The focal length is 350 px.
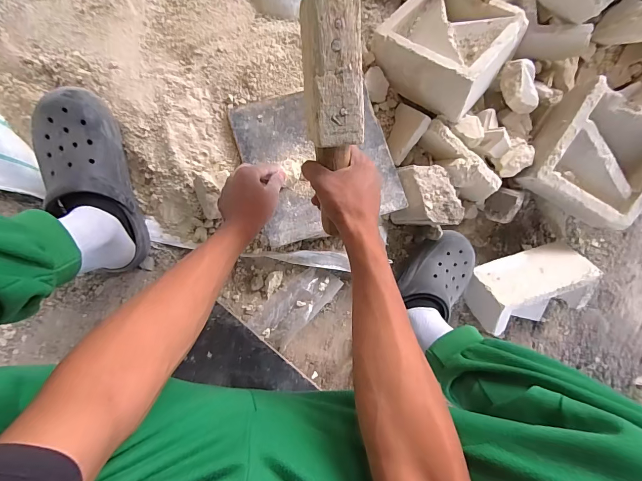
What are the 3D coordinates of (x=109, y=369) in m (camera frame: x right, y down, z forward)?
(-0.162, 0.098, 0.264)

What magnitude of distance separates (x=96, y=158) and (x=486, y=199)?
67.8 centimetres

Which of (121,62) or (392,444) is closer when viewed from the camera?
(392,444)

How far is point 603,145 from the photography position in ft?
1.96

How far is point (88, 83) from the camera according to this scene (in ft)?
1.76

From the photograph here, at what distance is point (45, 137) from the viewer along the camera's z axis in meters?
0.48

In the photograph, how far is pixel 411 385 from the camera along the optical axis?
30.0cm

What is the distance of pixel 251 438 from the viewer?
33.1 centimetres

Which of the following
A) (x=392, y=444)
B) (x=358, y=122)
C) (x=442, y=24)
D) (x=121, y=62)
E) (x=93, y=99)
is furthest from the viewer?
(x=442, y=24)

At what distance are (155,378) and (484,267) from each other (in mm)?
596

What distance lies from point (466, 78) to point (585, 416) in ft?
1.57

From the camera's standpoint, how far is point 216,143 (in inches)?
22.67

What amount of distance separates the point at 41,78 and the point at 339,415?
0.66 metres

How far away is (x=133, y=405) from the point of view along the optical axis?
0.26 m

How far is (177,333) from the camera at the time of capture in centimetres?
31.8

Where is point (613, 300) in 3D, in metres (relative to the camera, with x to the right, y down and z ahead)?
(0.621, 0.128, 0.735)

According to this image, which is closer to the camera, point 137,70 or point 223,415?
point 223,415

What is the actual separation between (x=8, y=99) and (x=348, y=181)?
0.57 meters

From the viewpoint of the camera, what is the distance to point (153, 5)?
0.59 m

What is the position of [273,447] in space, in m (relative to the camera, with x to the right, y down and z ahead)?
(-0.045, 0.197, 0.329)

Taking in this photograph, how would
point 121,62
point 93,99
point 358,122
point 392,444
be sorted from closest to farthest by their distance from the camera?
point 392,444
point 358,122
point 93,99
point 121,62

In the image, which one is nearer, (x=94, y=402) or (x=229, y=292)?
(x=94, y=402)

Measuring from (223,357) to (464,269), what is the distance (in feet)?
1.45
